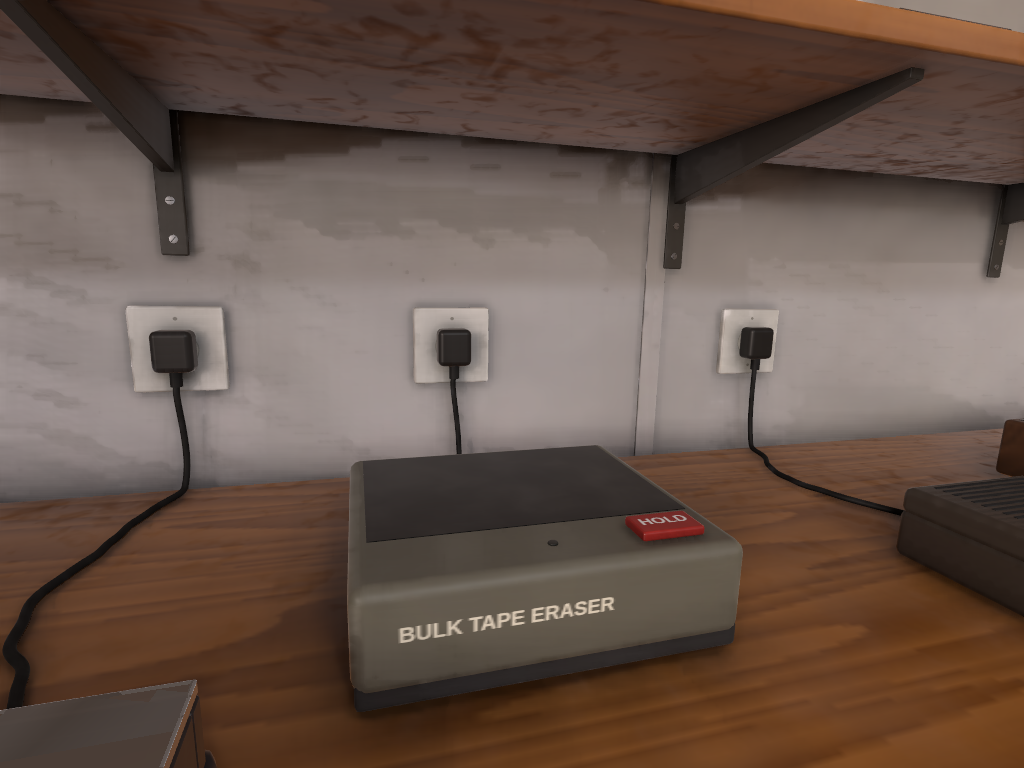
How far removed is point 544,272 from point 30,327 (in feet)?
1.66

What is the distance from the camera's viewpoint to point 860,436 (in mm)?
809

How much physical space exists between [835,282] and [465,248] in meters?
0.51

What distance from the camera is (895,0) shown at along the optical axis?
691mm

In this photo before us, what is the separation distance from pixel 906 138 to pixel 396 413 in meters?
0.60

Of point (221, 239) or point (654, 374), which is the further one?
point (654, 374)

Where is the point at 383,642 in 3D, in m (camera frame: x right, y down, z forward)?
(-0.061, 0.123, 0.263)

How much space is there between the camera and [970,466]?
2.209 ft

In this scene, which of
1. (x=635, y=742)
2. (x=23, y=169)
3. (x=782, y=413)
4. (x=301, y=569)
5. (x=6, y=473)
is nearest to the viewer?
(x=635, y=742)

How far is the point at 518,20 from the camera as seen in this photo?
0.32 metres

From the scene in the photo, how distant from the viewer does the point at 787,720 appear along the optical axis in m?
0.28

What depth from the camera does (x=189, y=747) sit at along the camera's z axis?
0.638 ft

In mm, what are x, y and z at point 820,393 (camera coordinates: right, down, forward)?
(434, 13, 774)

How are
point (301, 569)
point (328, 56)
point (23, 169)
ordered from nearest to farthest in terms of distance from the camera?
point (328, 56), point (301, 569), point (23, 169)

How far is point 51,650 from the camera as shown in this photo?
0.32 metres

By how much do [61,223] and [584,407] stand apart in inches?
21.99

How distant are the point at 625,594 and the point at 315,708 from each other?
0.553 ft

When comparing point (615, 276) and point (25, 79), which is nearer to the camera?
point (25, 79)

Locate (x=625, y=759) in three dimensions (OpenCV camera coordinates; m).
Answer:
(0.052, 0.171, 0.251)

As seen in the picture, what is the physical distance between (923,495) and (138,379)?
0.69m

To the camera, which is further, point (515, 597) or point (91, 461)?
point (91, 461)

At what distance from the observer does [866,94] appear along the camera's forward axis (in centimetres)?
40.4

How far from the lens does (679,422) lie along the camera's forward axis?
0.72 metres
